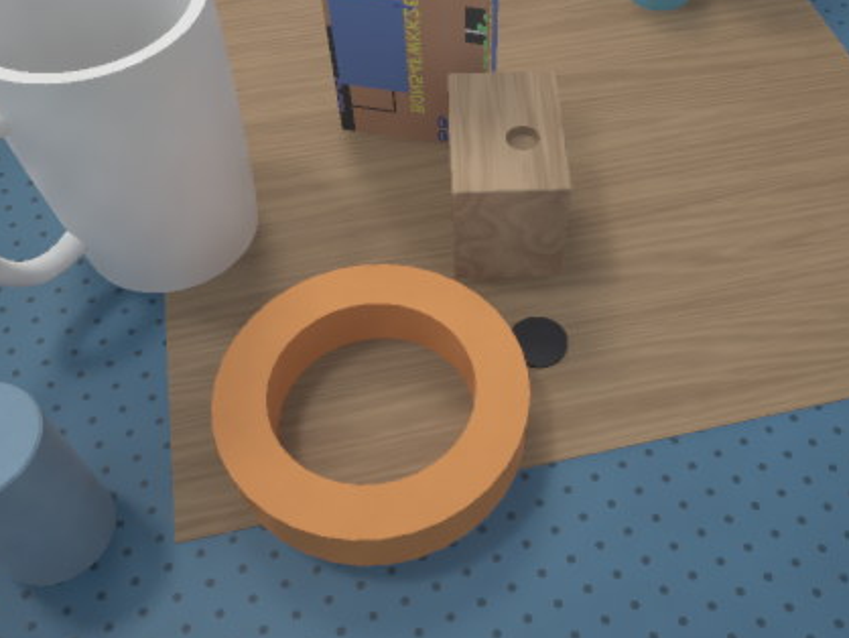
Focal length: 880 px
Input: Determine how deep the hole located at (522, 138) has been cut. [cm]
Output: 0.5 centimeters
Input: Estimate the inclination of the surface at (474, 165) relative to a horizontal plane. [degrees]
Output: 0°
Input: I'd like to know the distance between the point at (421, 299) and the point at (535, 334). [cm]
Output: 5.0 centimeters
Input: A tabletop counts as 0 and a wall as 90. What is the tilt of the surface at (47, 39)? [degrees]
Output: 88°
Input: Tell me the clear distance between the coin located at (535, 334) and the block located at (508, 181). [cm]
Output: 2.3 centimeters
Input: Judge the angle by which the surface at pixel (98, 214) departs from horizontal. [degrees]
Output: 87°
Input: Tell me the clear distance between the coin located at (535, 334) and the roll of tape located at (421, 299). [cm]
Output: 0.3 centimeters
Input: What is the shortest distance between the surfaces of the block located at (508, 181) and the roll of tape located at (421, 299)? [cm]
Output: 1.7 centimeters
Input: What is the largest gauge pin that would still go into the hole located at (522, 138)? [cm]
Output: 1.4 centimeters
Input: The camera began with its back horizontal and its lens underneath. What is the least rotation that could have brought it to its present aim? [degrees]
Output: 35°
